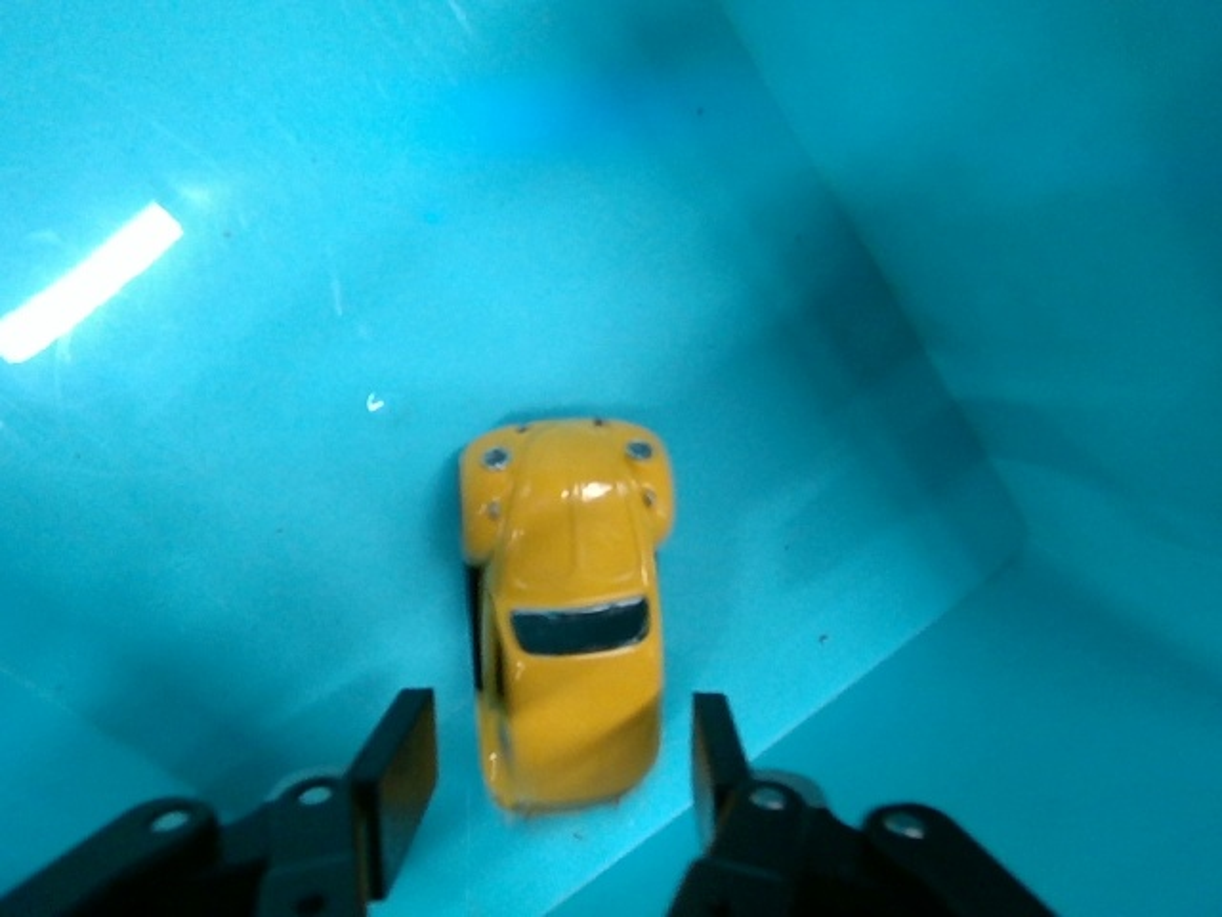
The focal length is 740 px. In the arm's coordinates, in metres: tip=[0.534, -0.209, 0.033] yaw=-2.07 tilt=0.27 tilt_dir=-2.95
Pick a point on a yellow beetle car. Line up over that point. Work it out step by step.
Yellow beetle car: pixel (568, 621)
Going straight down, the gripper lands at: (567, 730)
Error right in the image ≈ 0.001 m
Error up in the image ≈ 0.028 m
Image right, in the arm's axes = (cos(yaw), sin(yaw)) = (cos(-2.07), sin(-2.07)) = (-0.479, -0.878)
Image up, in the arm's axes = (-sin(yaw), cos(yaw)) = (0.878, -0.479)
Move = error right × image right + error up × image up = 0.001 × (-0.479, -0.878) + 0.028 × (0.878, -0.479) = (0.024, -0.014) m
Goal = tip + move = (0.534, -0.209) + (0.024, -0.014) = (0.558, -0.223) m
Length of the move = √(0.024² + (-0.014)²) = 0.028 m
Lined up before the move (within 0.02 m)? 0.028 ≥ 0.02, so no
